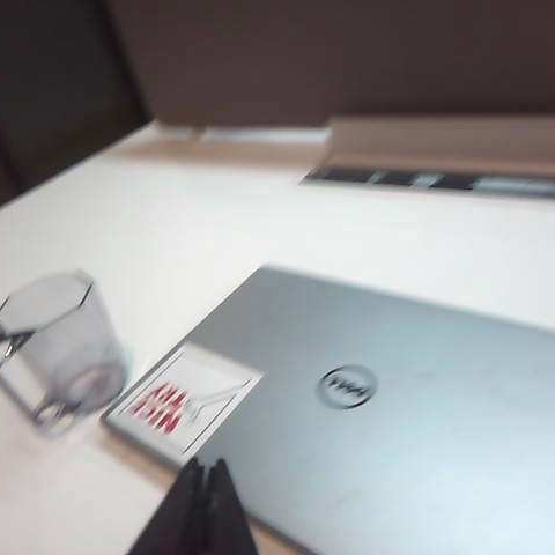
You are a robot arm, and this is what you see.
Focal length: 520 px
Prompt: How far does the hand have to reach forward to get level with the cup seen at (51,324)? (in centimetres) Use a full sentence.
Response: Ignoring sideways offset, the cup seen at (51,324) is ahead of the fingertips along the tool axis by 25.1 centimetres.

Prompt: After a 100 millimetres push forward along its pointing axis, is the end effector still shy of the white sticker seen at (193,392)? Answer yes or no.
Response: Yes.

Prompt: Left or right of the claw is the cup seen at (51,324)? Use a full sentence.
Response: To grasp the cup seen at (51,324), the jaws have to slide left.

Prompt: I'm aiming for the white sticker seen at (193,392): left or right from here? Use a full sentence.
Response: Relative to my fingers, the white sticker seen at (193,392) is on my left.

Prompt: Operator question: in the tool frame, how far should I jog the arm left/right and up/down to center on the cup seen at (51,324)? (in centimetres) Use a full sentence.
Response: The alignment correction needed for the cup seen at (51,324) in gripper coordinates is 15.0 centimetres left and 15.4 centimetres down.

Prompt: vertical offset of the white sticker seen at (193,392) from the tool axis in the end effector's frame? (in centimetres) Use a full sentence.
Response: In the gripper frame, the vertical correction needed to align with the white sticker seen at (193,392) is 21.5 centimetres down.

